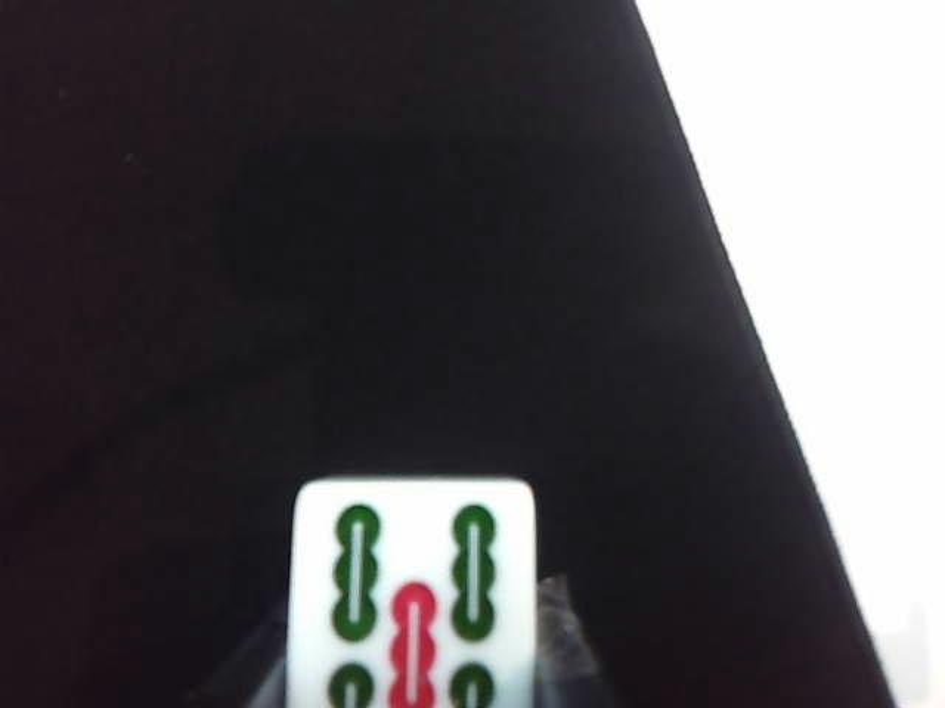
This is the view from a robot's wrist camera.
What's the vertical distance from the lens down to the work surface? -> ~11.4 cm.
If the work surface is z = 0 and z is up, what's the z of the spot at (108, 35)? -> ~0.0 cm.
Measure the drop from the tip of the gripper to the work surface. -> ~1.5 cm.
